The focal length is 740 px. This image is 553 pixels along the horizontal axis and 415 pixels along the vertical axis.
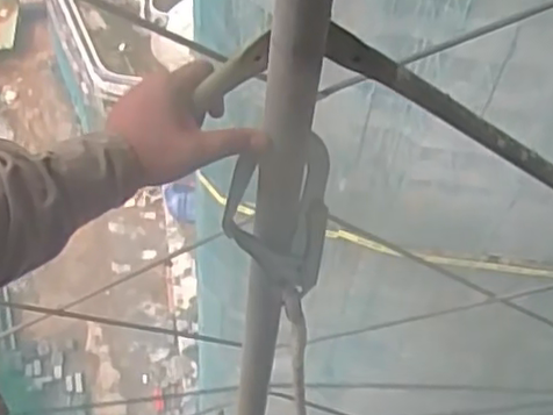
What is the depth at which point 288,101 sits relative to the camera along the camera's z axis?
613 millimetres

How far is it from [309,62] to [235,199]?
17.3cm

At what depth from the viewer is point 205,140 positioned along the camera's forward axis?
2.040 ft

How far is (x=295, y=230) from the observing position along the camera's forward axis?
2.423 ft

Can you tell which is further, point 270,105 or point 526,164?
point 526,164

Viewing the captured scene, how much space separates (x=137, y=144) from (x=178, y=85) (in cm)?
6.2

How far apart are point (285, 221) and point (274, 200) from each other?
2.9 centimetres

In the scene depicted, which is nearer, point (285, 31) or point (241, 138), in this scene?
point (285, 31)

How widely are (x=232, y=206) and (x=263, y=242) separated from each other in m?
0.066

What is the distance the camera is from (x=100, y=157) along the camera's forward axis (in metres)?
0.611

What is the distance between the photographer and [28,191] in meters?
0.567

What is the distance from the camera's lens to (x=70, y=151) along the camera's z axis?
0.595m

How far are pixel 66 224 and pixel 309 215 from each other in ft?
0.812

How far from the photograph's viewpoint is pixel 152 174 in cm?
62.4

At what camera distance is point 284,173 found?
2.262ft

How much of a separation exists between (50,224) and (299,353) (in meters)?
0.386

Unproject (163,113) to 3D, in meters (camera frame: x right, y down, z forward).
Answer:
(-0.096, -0.080, 0.620)

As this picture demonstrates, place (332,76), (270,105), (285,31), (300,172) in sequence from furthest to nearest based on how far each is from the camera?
(332,76)
(300,172)
(270,105)
(285,31)

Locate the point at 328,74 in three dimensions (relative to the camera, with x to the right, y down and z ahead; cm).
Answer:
(14.7, -37.6, 208.6)

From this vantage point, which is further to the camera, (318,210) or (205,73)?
(318,210)

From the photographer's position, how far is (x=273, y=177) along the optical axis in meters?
0.694

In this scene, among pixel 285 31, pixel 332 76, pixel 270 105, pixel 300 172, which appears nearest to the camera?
pixel 285 31

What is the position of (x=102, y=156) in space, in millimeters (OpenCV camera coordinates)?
(-145, -43, 611)
